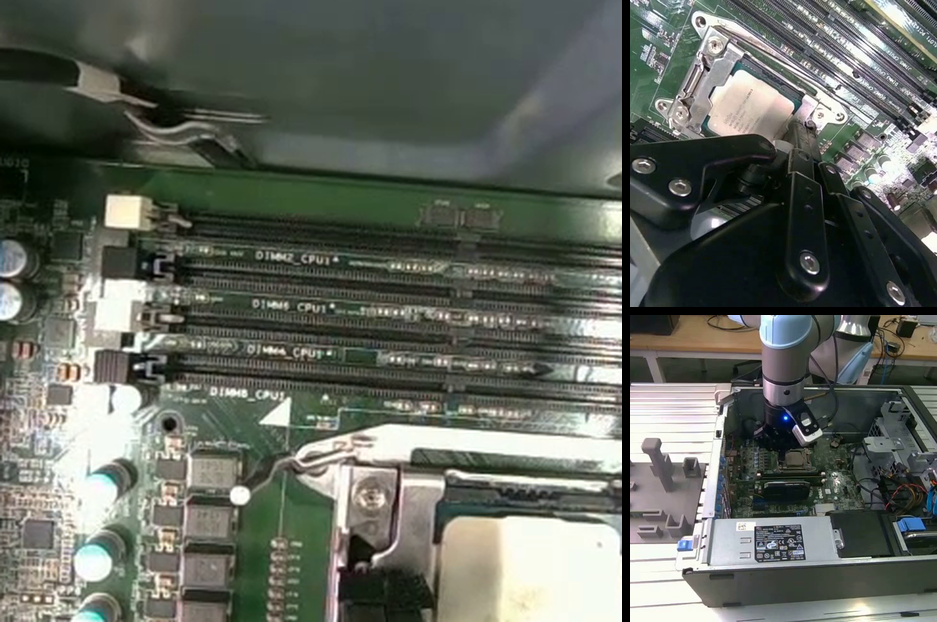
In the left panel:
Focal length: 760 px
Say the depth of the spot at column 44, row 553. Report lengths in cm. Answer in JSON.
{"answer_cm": 16.9}
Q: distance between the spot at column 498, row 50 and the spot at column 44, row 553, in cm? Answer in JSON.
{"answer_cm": 14.0}
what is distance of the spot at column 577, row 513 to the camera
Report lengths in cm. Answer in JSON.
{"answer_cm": 16.3}
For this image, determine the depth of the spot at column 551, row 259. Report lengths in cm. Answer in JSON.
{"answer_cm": 16.7}
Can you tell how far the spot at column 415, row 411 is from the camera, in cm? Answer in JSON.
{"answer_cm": 16.8}
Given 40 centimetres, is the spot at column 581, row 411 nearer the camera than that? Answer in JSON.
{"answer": true}
